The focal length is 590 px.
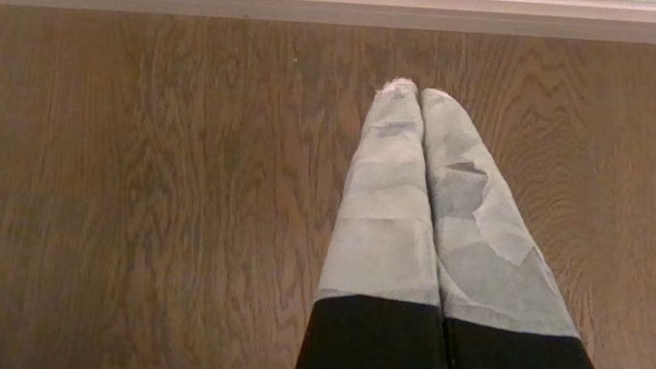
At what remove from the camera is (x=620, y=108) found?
0.710m

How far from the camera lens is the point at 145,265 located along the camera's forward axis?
0.663 meters

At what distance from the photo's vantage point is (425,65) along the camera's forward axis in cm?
71.4

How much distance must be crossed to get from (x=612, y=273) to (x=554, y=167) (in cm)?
14.1

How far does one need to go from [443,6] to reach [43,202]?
51.2 centimetres

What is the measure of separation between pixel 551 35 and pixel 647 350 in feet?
1.297

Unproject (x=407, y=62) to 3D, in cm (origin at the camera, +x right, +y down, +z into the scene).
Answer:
(9.9, -15.3, 71.3)

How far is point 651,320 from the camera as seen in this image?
26.08 inches

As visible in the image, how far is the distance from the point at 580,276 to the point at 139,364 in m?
0.505

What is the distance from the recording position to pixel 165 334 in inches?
25.64

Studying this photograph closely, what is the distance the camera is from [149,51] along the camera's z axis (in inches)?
27.68

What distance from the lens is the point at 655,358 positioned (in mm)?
654

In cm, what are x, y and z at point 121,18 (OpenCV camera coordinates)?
(-25.3, -20.4, 71.0)

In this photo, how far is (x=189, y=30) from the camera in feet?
2.318

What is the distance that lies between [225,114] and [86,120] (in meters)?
0.162

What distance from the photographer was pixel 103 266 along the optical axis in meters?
0.664

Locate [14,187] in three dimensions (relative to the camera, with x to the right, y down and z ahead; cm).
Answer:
(-35.7, 0.2, 68.1)

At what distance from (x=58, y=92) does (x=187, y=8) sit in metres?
0.181
